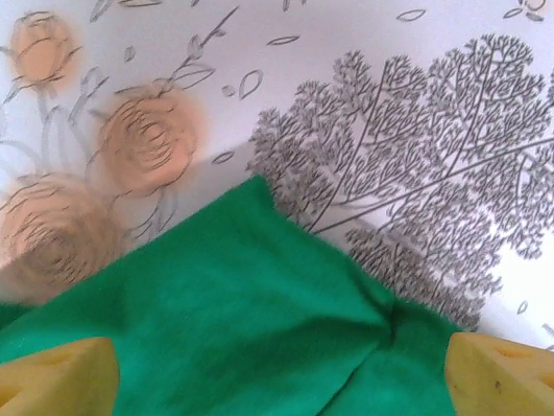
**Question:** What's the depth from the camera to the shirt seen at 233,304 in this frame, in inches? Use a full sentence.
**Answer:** The shirt seen at 233,304 lies at roughly 4.3 inches from the camera.

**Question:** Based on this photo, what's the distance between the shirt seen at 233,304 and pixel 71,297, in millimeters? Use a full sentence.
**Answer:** Measured point to point, the shirt seen at 233,304 and pixel 71,297 are 44 millimeters apart.

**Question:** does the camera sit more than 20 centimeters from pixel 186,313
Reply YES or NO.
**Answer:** NO.

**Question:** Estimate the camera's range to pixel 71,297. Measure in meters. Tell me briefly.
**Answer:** The distance from the camera to pixel 71,297 is 0.109 meters.

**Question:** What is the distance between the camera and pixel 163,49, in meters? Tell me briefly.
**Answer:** Pixel 163,49 has a depth from the camera of 0.114 meters.

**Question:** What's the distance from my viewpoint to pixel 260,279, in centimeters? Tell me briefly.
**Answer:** Looking through the camera, pixel 260,279 is about 11.0 centimeters away.

